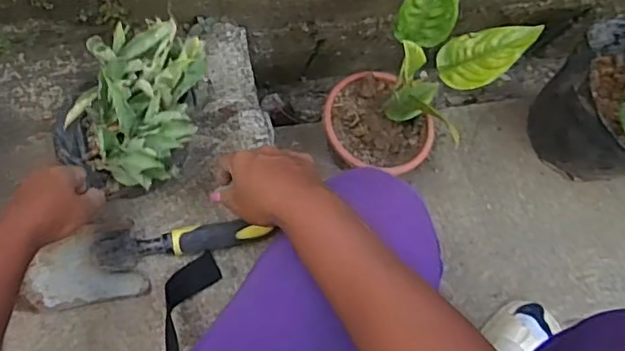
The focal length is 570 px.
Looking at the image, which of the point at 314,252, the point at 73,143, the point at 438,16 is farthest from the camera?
the point at 438,16

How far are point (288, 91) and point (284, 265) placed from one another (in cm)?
47.1

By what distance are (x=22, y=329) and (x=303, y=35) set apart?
503mm

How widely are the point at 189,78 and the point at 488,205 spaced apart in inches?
21.22

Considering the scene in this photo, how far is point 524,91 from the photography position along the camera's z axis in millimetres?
1014

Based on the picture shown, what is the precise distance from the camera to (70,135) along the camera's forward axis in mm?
547

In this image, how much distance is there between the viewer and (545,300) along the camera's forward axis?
878mm

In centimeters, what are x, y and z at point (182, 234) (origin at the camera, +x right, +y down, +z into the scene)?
(-13.6, 6.0, 58.5)

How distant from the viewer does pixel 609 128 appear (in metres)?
0.827

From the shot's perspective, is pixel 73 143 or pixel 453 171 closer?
pixel 73 143

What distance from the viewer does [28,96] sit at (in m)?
0.632

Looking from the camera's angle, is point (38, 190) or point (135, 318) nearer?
point (38, 190)

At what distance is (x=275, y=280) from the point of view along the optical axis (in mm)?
493

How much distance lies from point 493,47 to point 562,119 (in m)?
0.271

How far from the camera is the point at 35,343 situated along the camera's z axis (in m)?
0.543

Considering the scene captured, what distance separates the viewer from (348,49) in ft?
2.835

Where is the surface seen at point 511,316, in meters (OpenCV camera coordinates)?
(0.257, 0.183, 0.842)

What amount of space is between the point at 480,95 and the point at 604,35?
0.683 ft

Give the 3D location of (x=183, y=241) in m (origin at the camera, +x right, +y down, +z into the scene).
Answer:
(-0.134, 0.068, 0.586)

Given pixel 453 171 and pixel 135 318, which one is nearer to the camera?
pixel 135 318

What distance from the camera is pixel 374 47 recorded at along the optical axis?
2.810 feet

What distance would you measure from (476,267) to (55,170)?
24.14 inches

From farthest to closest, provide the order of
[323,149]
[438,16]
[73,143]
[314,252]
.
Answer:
[323,149] → [438,16] → [73,143] → [314,252]
